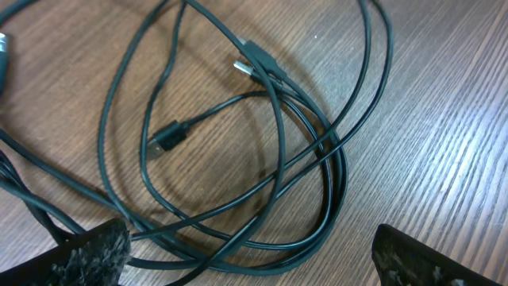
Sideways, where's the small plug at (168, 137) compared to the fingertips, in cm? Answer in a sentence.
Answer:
To line the gripper up with the small plug at (168, 137), it needs to move 5.0 cm left.
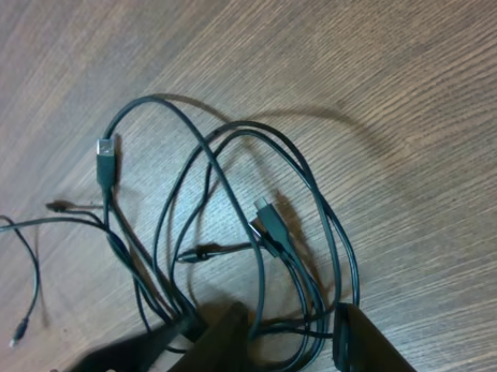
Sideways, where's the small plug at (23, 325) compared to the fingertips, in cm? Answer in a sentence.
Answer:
To line the gripper up with the small plug at (23, 325), it needs to move 31.4 cm left.
